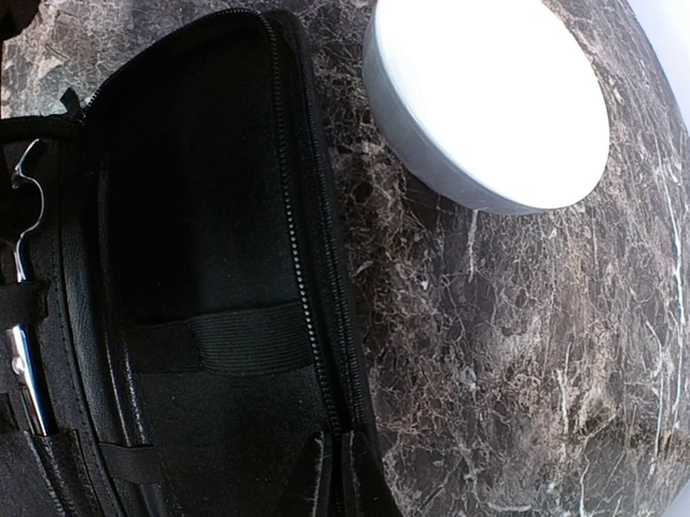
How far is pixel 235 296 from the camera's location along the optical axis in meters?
0.108

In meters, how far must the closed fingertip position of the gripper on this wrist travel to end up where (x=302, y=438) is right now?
0.011

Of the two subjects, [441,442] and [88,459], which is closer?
[88,459]

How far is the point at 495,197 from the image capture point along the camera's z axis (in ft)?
0.371

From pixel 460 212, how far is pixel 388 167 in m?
0.044

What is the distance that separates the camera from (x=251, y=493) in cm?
11.0

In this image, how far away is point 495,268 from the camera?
18.2 cm

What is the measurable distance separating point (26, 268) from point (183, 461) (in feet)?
0.336

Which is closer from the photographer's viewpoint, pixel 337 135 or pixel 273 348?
pixel 273 348

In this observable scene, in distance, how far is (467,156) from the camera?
0.108m

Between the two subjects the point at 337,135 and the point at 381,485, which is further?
the point at 337,135

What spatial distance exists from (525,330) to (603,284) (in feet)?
0.271

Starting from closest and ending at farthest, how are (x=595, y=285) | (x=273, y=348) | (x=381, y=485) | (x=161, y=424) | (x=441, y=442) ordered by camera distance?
(x=381, y=485) → (x=273, y=348) → (x=161, y=424) → (x=441, y=442) → (x=595, y=285)

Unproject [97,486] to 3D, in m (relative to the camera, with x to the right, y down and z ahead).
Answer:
(-0.106, 0.101, 0.119)

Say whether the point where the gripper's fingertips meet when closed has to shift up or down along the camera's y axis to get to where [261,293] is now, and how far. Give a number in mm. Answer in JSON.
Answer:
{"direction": "up", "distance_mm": 42}

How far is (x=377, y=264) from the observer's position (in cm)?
16.6

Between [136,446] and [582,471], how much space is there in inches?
10.94

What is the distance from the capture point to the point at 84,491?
116mm

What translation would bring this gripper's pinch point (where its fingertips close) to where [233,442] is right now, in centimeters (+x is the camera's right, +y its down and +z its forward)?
(-3.4, 0.9, 1.7)

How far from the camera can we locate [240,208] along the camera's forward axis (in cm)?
10.8

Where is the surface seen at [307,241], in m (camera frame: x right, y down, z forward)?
(-0.007, -0.005, 0.095)

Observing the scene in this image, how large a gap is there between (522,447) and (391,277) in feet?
0.439

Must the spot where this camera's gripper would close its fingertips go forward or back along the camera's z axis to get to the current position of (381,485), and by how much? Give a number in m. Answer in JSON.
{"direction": "back", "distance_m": 0.028}

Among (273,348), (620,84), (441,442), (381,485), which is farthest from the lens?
(620,84)

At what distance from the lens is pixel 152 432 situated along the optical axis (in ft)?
0.404

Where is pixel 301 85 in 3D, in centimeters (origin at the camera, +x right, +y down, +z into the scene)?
(-1.0, -5.1, 9.9)

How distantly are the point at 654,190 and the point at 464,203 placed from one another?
258 millimetres
